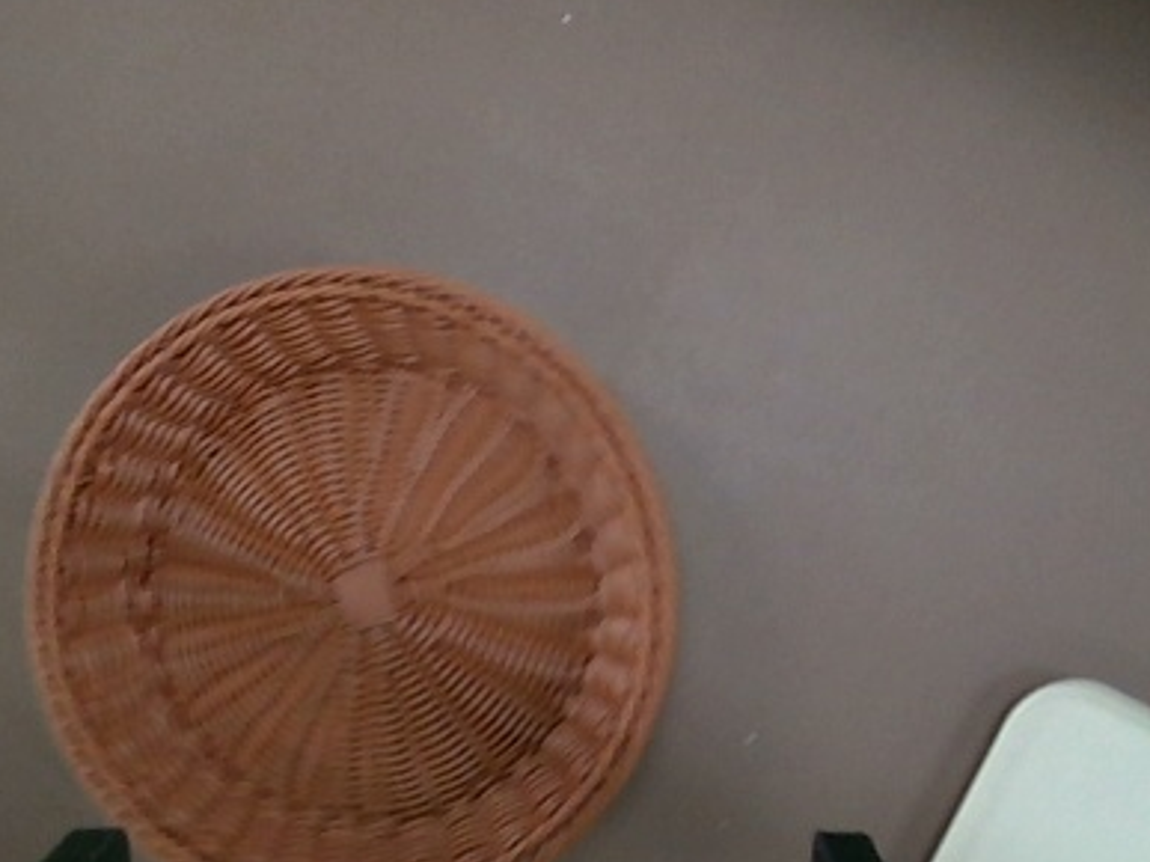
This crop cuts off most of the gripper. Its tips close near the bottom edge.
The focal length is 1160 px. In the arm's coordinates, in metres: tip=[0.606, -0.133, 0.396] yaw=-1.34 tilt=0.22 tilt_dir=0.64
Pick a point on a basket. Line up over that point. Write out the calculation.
Basket: pixel (355, 595)
Where the gripper would land: (607, 616)
Error right in the image ~ -0.121 m
Error up in the image ~ 0.010 m
Image right, in the arm's axes = (cos(yaw), sin(yaw)) = (cos(-1.34), sin(-1.34)) = (0.229, -0.973)
Image up, in the arm's axes = (-sin(yaw), cos(yaw)) = (0.973, 0.229)
Move = error right * image right + error up * image up = -0.121 * (0.229, -0.973) + 0.010 * (0.973, 0.229) = (-0.018, 0.120) m
Target = tip + move = (0.606, -0.133) + (-0.018, 0.120) = (0.588, -0.013) m
Length of the move = sqrt((-0.018)**2 + 0.120**2) = 0.121 m
Lined up already (within 0.02 m)? 0.121 >= 0.02, so no
